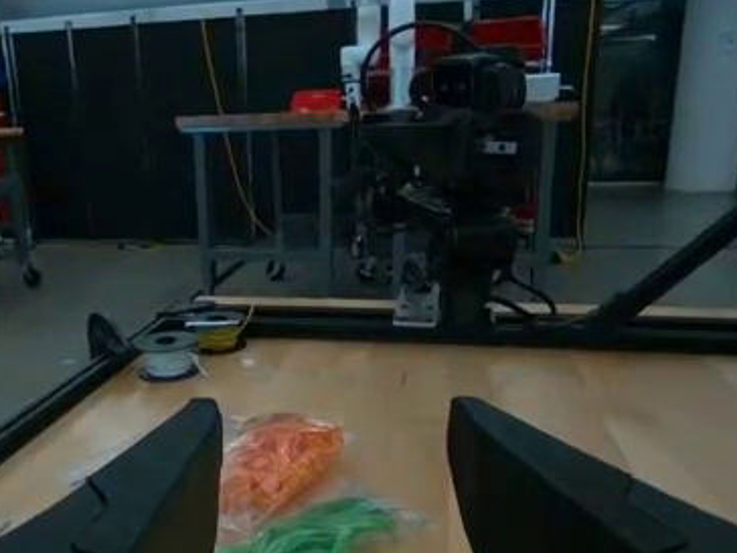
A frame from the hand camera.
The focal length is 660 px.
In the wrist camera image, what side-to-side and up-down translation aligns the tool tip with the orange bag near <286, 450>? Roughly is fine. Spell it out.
left one centimetre, then down twenty centimetres
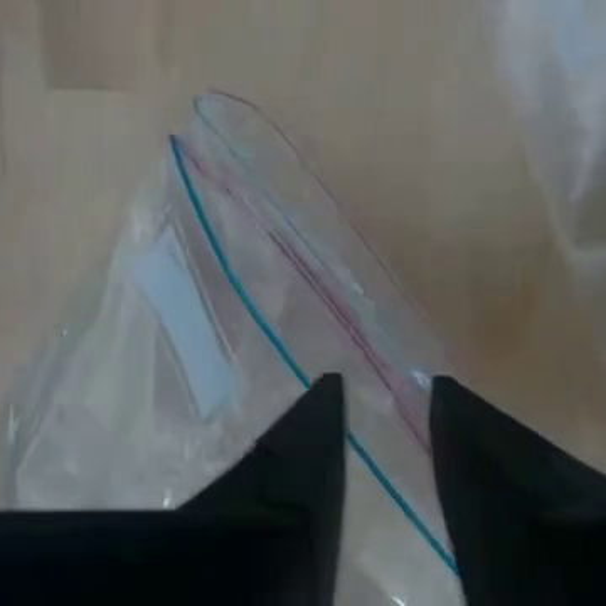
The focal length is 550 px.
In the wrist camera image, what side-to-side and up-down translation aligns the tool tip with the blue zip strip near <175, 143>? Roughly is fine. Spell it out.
left five centimetres, then up four centimetres
